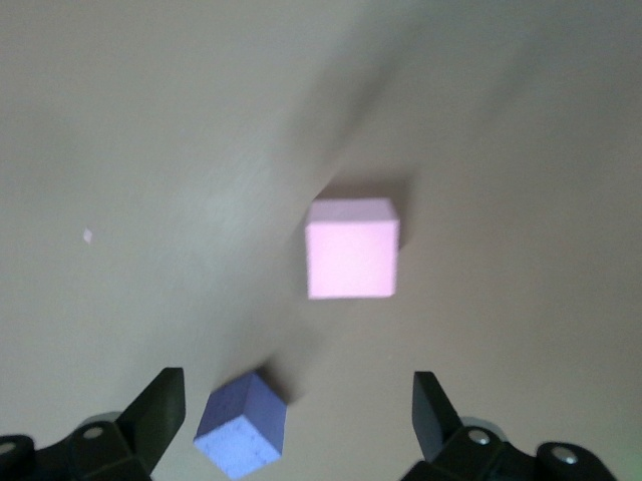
> Project the fingertip-to-loose pink block seen at (350, 249) vector onto the approach axis: how long is it in centimetres? Reply in plain English.
About 12.1 cm along the axis.
> Which side of the fingers is the loose pink block seen at (350, 249) on, and how far over in centimetres? Reply in plain English.
It comes to 2.9 cm to the right.
